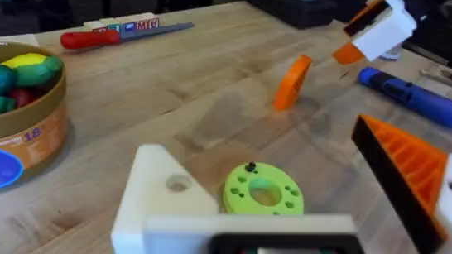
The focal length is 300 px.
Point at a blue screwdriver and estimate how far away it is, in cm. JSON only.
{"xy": [436, 107], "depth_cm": 54.0}
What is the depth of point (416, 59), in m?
0.806
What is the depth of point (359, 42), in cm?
37.1
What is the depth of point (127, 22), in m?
0.609
